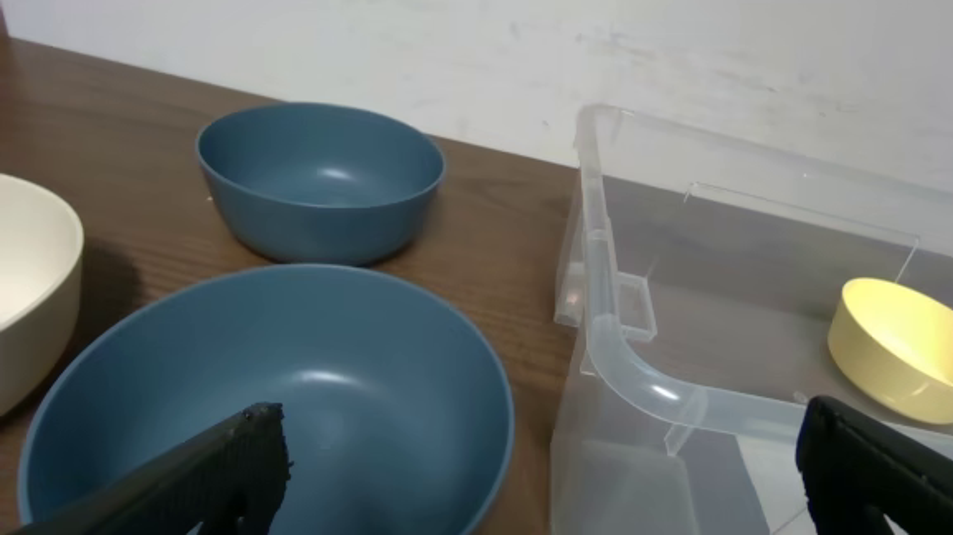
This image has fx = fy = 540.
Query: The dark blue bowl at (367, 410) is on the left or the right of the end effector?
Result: Left
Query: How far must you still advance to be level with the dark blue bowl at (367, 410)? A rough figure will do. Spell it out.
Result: Fourteen centimetres
